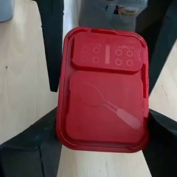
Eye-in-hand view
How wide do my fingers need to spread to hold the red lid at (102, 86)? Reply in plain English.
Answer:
4.5 cm or so.
